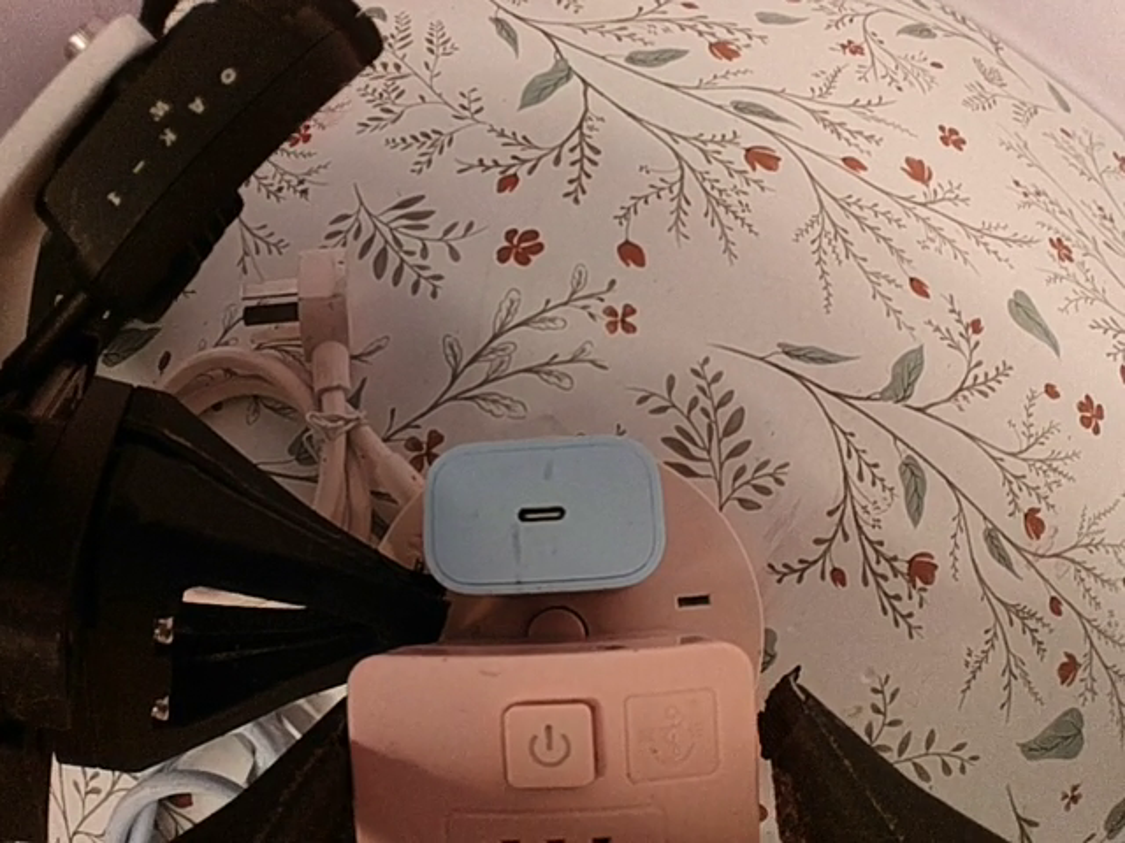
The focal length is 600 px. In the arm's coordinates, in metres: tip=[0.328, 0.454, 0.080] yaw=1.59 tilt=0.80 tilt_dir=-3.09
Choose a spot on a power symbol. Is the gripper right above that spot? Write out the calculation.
Power symbol: pixel (549, 747)
Spot straight below the gripper: (573, 723)
Offset right in the picture ≈ -0.002 m
Offset up in the picture ≈ 0.000 m
Picture right, in the arm's axes = (cos(yaw), sin(yaw)) = (cos(1.59), sin(1.59)) = (-0.019, 1.000)
Picture up, in the arm's axes = (-sin(yaw), cos(yaw)) = (-1.000, -0.019)
Move = offset right × picture right + offset up × picture up = -0.002 × (-0.019, 1.000) + 0.000 × (-1.000, -0.019) = (0.000, -0.002) m
Goal = tip + move = (0.328, 0.454) + (0.000, -0.002) = (0.328, 0.452) m
Length of the move = √(0.000² + (-0.002)²) = 0.002 m
Lined up (within 0.02 m)? 0.002 < 0.02, so yes
